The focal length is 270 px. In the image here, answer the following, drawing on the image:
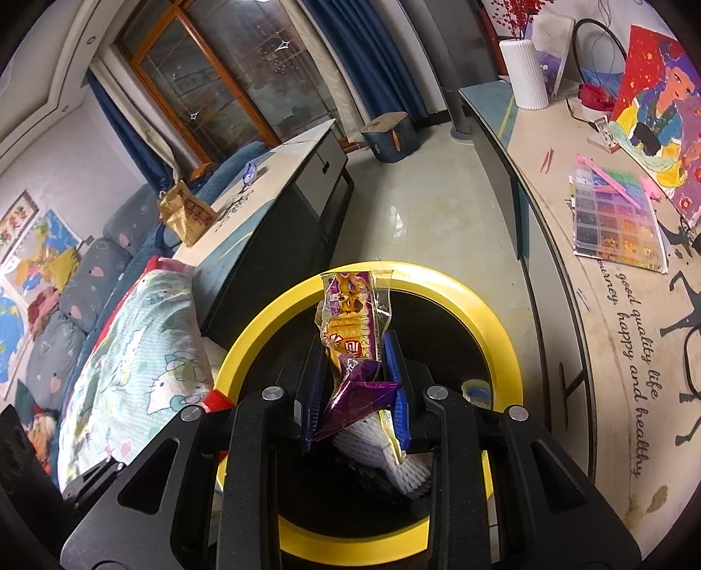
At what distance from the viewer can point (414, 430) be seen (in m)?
0.068

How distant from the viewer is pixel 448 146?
138.3cm

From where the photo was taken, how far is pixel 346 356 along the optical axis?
0.109 m

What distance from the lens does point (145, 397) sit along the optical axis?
22.5cm

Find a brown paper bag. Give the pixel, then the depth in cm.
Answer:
(184, 215), 94.0 cm

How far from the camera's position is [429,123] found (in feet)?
5.300

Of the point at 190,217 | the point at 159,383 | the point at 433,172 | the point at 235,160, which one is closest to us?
the point at 159,383

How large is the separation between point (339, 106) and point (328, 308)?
1.880 meters

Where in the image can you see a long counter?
[614, 307]

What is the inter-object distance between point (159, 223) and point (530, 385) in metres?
2.916

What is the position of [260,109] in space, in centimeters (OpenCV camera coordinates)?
(-80.7, -152.4, 198.4)

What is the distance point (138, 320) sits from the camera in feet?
1.183

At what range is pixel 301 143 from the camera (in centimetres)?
121.5

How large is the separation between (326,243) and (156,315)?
85.7 cm

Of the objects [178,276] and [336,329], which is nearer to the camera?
[336,329]

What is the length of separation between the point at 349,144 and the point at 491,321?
194.3cm

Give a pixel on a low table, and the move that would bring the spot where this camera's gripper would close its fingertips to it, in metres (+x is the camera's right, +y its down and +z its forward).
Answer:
[272,184], offset (-0.299, -0.397, 0.831)

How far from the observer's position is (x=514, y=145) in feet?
1.372

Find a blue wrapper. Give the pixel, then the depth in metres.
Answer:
(250,172), 1.109 metres

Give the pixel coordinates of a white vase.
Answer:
[524,73]

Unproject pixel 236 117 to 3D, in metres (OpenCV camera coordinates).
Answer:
(-1.061, -1.508, 2.037)

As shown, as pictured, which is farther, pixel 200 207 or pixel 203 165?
pixel 203 165
